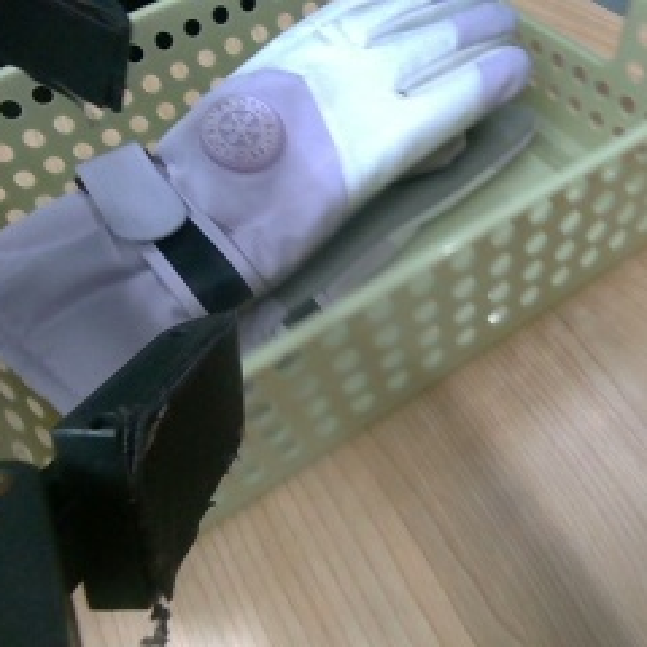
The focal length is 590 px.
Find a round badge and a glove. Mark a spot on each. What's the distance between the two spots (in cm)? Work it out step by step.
Round badge: pixel (243, 128), depth ≈ 21.8 cm
Glove: pixel (192, 225), depth ≈ 20.3 cm
Gap across the image ≈ 4.1 cm
Depth gap = 21.8 - 20.3 = 1.5 cm
Straight-line distance = √(gap across the image² + depth gap²) = √(4.1² + 1.5²) = 4.4 cm
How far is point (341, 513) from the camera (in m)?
0.207
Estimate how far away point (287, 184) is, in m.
0.214
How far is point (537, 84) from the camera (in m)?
0.293
